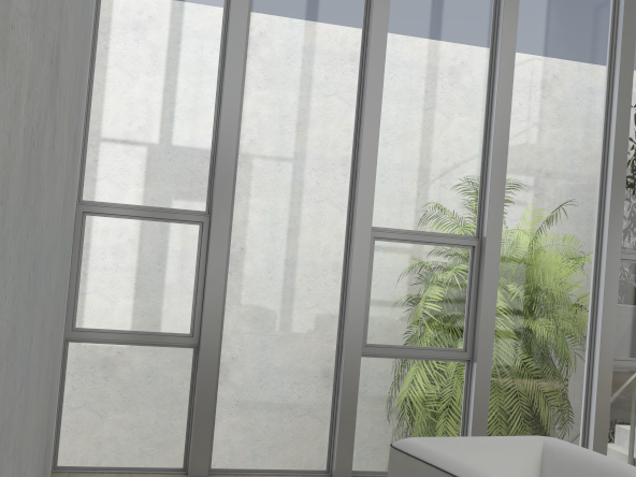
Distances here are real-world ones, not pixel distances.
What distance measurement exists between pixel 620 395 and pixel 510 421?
0.86 meters

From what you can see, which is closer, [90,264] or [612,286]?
[90,264]

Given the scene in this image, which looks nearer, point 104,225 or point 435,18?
point 104,225

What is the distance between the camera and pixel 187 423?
6018 millimetres

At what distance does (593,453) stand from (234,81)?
10.9 ft

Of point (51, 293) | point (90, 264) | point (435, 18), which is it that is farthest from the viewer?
point (435, 18)

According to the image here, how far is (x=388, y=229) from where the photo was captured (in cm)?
630

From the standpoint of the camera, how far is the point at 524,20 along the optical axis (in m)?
6.52

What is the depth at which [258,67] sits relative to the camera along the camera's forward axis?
6.12 meters

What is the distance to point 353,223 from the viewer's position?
20.2 feet

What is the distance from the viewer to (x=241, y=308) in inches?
240

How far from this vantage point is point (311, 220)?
20.3 ft

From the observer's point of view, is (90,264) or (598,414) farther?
(598,414)

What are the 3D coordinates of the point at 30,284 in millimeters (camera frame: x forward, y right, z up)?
(2498, -731, -116)

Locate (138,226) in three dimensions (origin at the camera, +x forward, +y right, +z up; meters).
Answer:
(5.96, -1.10, 0.08)

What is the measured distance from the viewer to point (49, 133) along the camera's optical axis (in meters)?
2.70

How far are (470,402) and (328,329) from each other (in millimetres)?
1095

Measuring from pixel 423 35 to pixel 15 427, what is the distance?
4566 millimetres

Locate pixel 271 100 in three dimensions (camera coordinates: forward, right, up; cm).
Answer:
(614, -30, 89)

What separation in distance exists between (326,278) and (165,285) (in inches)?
40.0

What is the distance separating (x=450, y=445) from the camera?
3808 millimetres

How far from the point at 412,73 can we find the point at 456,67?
322 mm

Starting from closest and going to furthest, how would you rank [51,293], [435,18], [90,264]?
1. [51,293]
2. [90,264]
3. [435,18]
